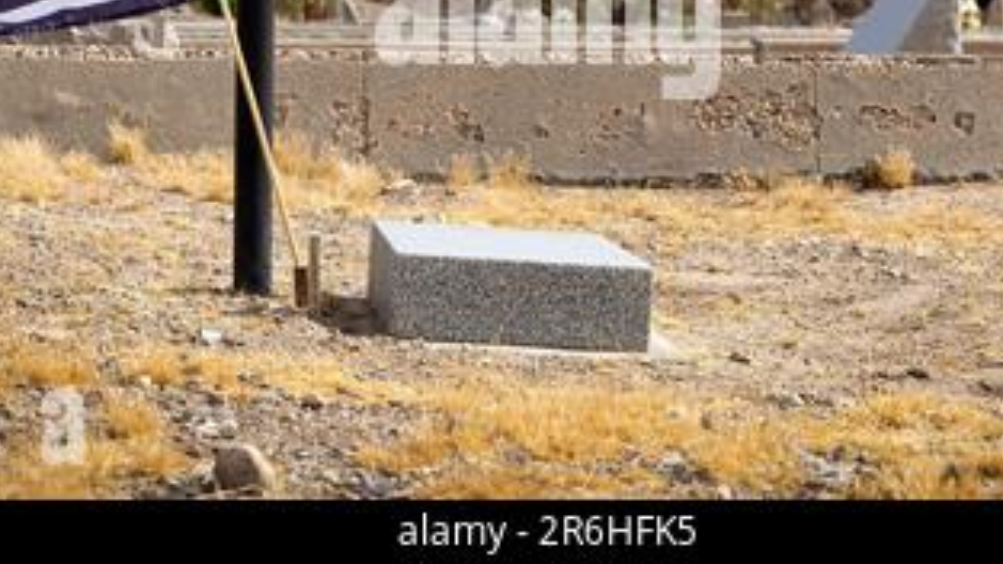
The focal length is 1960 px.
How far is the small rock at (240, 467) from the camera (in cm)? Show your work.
Edge pixels: (211, 469), (275, 469)
Physical span ≈ 19.3 cm
Span in pixels = 275 - 211 = 64 px
Distance = focal length * physical span / span in pixels = 1960 * 19.3 / 64 = 591.1 cm
